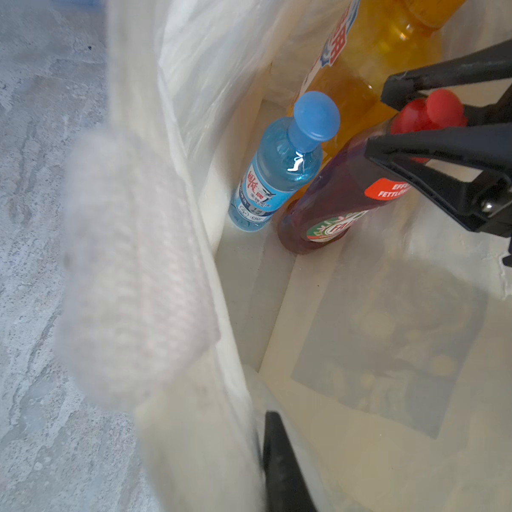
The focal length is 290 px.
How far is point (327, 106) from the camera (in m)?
0.177
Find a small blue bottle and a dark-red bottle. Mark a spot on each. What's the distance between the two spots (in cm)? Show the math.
Small blue bottle: at (286, 161), depth ≈ 20.3 cm
Dark-red bottle: at (352, 187), depth ≈ 18.6 cm
Offset across the image ≈ 4.6 cm
Depth offset = 20.3 - 18.6 = 1.7 cm
Distance = √(offset across the image² + depth offset²) = √(4.6² + 1.7²) = 4.9 cm
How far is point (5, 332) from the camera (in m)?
0.249
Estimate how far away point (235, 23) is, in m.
0.146
